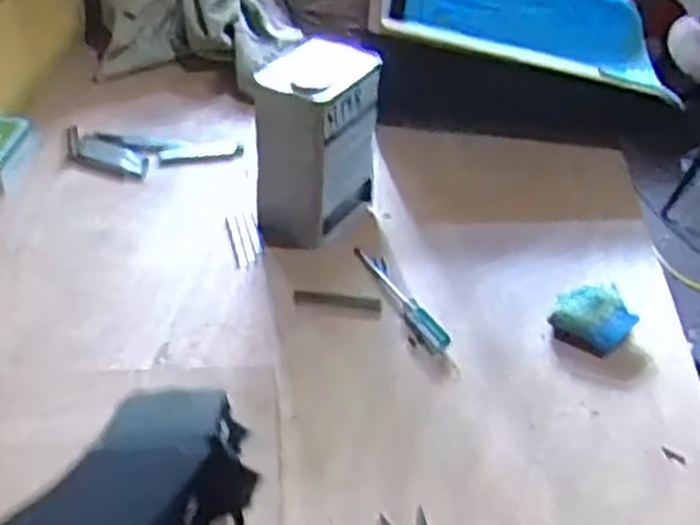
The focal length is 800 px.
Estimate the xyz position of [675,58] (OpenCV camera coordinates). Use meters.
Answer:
(1.013, -0.634, 2.529)

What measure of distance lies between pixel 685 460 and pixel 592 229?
1.480ft

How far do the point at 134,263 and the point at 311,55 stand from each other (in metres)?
0.36

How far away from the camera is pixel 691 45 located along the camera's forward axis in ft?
7.99

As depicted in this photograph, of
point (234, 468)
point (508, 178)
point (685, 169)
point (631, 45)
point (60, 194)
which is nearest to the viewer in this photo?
point (234, 468)

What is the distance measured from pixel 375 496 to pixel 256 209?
0.50m

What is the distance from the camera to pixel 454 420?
2.904ft

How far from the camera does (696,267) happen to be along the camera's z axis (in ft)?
7.85

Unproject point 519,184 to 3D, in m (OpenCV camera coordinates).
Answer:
(0.283, -0.130, 1.351)

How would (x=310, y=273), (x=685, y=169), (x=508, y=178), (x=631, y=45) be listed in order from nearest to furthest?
(x=310, y=273) → (x=508, y=178) → (x=631, y=45) → (x=685, y=169)

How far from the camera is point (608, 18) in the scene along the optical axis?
1495mm

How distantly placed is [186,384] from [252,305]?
6.11 inches

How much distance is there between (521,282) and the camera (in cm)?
109.8

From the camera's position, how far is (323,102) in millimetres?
976

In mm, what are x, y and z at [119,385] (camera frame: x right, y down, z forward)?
(-257, 137, 883)

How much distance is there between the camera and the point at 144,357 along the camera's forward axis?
36.65 inches

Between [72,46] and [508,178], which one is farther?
[72,46]

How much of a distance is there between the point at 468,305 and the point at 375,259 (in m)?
0.15

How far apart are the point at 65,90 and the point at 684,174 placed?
73.07 inches

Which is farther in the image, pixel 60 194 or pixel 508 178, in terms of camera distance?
pixel 508 178

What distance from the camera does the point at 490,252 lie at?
1.15 m

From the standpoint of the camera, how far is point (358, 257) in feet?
3.60
